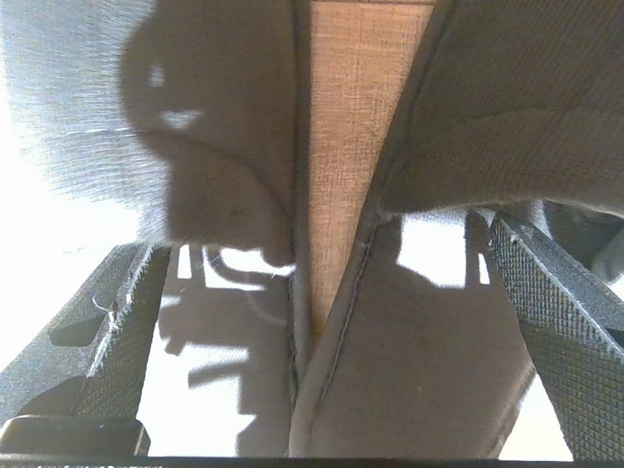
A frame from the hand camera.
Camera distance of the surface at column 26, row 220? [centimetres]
14.4 centimetres

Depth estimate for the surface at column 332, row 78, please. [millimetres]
137 millimetres

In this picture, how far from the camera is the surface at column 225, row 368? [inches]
5.7 inches

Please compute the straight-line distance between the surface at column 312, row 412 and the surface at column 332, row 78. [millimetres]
116 millimetres

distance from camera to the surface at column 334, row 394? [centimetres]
14.9 centimetres

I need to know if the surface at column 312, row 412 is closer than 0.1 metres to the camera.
no

